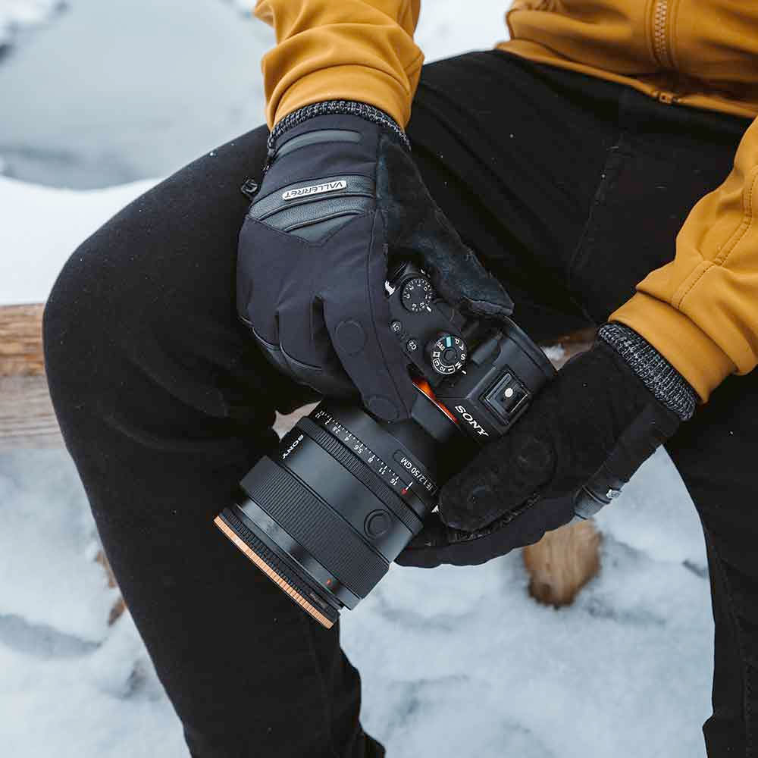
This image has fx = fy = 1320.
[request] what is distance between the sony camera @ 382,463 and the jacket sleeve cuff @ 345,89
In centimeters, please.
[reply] Around 20.5cm
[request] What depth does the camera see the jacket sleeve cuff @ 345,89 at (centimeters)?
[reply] Around 71.7cm
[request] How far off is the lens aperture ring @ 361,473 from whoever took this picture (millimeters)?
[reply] Around 681mm
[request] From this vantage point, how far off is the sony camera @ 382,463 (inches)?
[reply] Around 26.9in
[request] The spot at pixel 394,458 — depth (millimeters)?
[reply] Around 685mm
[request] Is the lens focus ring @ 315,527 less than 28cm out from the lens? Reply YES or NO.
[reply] NO
